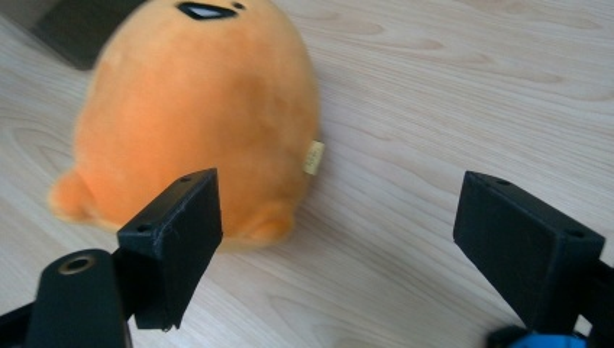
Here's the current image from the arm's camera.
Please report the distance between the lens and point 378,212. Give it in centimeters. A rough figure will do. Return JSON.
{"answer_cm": 20}

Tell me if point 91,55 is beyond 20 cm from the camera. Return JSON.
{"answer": true}

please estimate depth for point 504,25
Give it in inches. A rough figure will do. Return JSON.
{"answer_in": 10}

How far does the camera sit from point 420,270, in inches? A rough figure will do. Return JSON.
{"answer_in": 7}

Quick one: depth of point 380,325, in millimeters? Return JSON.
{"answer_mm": 175}

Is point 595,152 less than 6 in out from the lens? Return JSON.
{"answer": false}

